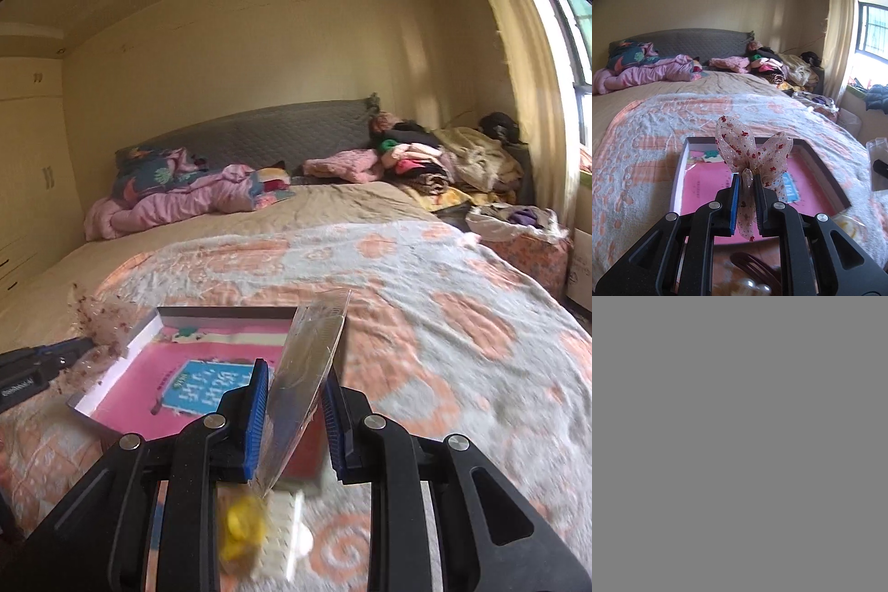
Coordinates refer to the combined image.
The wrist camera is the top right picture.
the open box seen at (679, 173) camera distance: 0.22 metres
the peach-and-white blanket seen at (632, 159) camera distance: 0.26 metres
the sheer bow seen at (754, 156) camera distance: 0.13 metres
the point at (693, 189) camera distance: 0.23 metres
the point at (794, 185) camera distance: 0.26 metres
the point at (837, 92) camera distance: 1.33 metres
